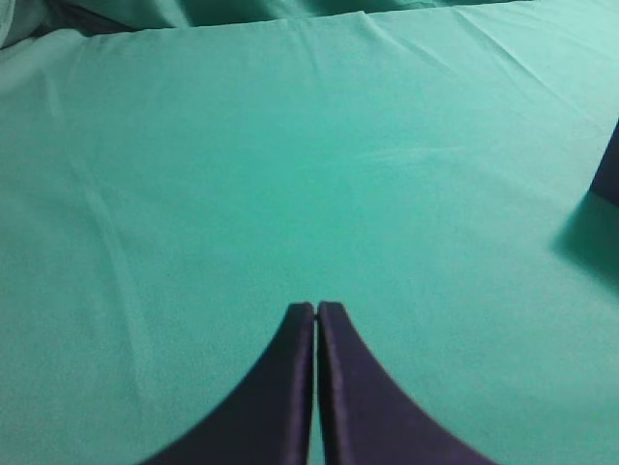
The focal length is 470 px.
<question>Depth of the surface at (342, 215) from the viewer in cm? Reply in plain English.</question>
<answer>I'd say 34.0 cm.</answer>
<question>Depth order question: does the surface at (473, 228) come after the surface at (561, 20) going away from the camera?</question>
<answer>No.</answer>
<question>The surface at (427, 357) or the surface at (400, 403), farther from camera? Reply in plain English.</question>
<answer>I think the surface at (427, 357).</answer>
